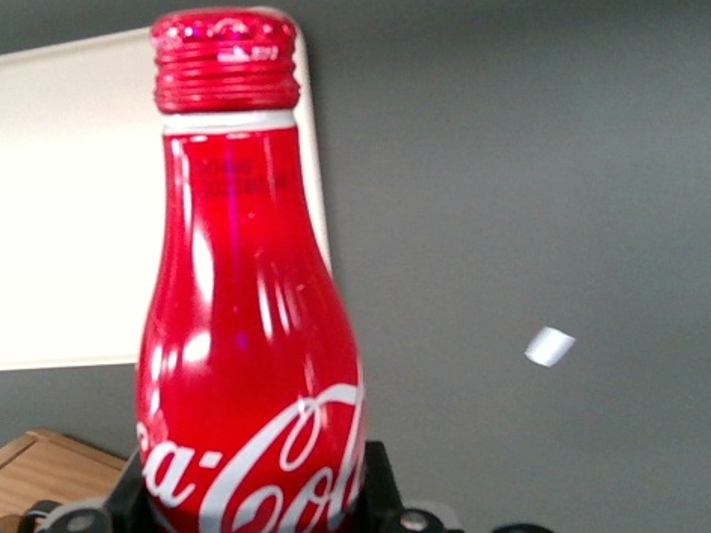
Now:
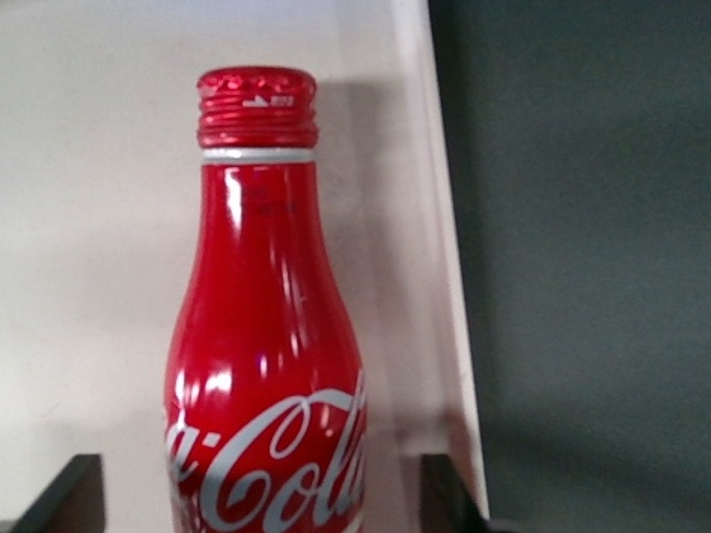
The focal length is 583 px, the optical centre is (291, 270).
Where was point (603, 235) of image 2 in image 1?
[353, 144]
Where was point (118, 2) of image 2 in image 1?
hidden
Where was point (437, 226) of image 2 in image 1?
hidden
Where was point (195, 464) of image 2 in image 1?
moved
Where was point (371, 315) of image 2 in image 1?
hidden
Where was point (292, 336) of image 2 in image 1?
moved
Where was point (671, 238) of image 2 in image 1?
[375, 145]
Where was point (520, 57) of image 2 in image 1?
[324, 79]
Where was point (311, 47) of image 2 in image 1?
hidden
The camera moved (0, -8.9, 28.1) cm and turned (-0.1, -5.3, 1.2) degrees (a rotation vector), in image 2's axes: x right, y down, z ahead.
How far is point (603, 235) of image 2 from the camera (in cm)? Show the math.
Match in image 1: (353, 144)
Lens distortion: small
Corrected for the turn = (353, 144) rotated by (0.1, 5.3, -1.2) degrees = (406, 139)
Parallax in x = 406 - 603 = -197 px
Pixels from centre = 406 - 291 = 115 px
Depth = (focal length × move right - pixels from centre × move ahead) / parallax = (583 × 0 - 115 × 28.1) / (-197) = (0 - 3231.5) / (-197) = -3231.5 / (-197) = 16.4 cm
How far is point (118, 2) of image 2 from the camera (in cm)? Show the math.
Match in image 1: hidden, so can't triangulate
Depth ≈ 18.4 cm
